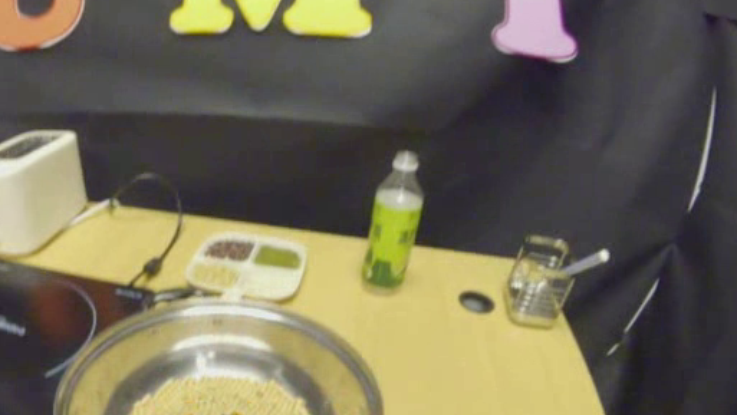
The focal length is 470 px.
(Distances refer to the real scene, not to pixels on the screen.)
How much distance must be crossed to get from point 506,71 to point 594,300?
1.991ft

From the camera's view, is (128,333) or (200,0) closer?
(128,333)

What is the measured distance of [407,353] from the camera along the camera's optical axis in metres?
0.54

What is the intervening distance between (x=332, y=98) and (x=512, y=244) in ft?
1.57

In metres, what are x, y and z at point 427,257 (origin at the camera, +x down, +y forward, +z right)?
(0.092, 0.773, 0.102)

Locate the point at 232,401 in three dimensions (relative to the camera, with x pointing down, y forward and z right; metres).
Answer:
(0.223, 0.412, -0.126)

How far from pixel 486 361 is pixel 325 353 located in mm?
228

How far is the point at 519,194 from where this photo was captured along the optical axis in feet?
2.89

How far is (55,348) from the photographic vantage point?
349mm

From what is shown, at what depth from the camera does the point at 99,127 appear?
2.473 ft

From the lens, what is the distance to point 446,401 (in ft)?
1.53

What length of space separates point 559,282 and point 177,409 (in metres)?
0.51

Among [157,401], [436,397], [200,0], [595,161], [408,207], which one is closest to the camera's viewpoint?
[157,401]

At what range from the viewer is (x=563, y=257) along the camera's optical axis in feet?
2.14

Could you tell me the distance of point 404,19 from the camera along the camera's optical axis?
29.43 inches

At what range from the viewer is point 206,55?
2.455 ft

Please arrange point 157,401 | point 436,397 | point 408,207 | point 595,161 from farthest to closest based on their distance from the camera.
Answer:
point 595,161, point 408,207, point 436,397, point 157,401

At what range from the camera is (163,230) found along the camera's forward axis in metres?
0.71

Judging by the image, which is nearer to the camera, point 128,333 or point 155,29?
point 128,333

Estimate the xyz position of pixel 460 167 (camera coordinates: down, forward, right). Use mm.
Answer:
(-85, 856, 176)

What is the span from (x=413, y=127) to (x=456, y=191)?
0.16 meters

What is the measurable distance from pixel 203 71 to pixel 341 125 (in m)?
0.27

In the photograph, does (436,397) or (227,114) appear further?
(227,114)
